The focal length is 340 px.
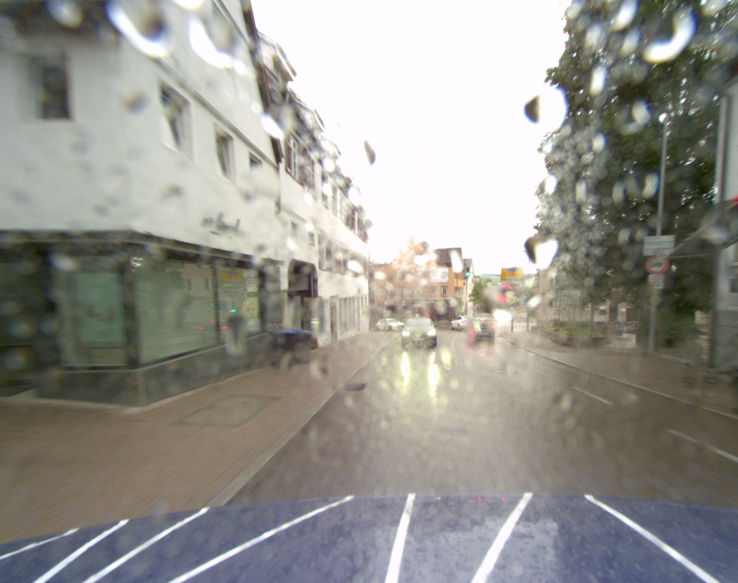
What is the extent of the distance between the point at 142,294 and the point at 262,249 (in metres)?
4.16

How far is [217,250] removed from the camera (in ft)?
26.5

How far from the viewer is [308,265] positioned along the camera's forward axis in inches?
567

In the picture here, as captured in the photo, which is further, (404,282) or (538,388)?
(404,282)

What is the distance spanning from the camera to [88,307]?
8.90 metres

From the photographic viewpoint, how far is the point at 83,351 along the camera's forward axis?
8.96 meters

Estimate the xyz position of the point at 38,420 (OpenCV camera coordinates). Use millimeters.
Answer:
(-4638, 1859, 5428)

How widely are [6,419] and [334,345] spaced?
44.2ft

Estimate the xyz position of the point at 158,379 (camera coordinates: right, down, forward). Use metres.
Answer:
(-3.46, 1.50, 6.17)

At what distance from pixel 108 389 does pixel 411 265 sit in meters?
52.7

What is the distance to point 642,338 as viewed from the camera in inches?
500

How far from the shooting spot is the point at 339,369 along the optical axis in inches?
427

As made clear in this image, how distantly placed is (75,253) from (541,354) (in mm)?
14472

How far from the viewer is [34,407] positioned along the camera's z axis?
19.1 feet

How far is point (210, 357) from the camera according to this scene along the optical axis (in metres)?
7.68

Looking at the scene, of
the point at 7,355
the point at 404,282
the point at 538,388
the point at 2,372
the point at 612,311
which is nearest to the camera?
the point at 538,388

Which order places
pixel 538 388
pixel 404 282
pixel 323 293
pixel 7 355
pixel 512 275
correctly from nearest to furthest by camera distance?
pixel 538 388, pixel 7 355, pixel 323 293, pixel 512 275, pixel 404 282

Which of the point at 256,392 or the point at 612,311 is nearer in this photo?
the point at 256,392

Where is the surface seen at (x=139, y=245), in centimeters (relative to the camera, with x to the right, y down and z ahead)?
(-329, -64, 562)

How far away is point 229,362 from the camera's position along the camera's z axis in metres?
8.34

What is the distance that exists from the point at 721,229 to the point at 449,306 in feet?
172

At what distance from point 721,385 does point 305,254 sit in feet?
41.7

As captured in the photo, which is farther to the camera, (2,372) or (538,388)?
(2,372)
